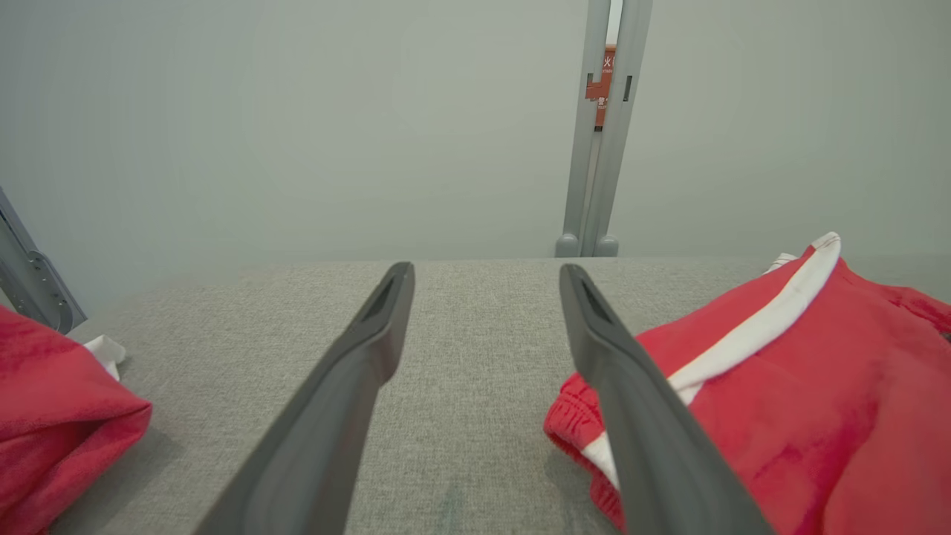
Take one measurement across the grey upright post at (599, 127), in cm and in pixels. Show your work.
Actual size ≈ 8.2 cm
Edges: (575, 124), (628, 131)
Apparent size = √((628 − 575)² + (131 − 124)²) = 53 px
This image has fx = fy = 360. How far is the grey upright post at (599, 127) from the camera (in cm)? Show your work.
Depth = focal length × actual size ÷ apparent size = 360 × 8.2 ÷ 53 = 55.7 cm
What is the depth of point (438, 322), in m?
0.253
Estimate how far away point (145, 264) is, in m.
0.674
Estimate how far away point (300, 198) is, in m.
0.614
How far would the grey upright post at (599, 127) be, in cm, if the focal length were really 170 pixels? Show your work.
Depth = focal length × actual size ÷ apparent size = 170 × 8.2 ÷ 53 = 26.3 cm
